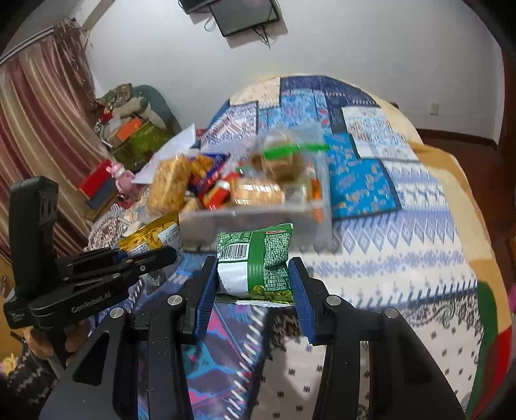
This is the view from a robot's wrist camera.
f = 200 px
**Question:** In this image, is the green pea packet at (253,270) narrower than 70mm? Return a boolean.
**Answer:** True

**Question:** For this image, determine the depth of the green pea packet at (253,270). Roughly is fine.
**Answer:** 11cm

